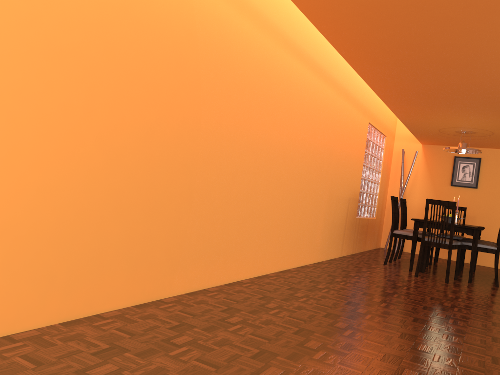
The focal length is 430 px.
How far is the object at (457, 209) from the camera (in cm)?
478.9
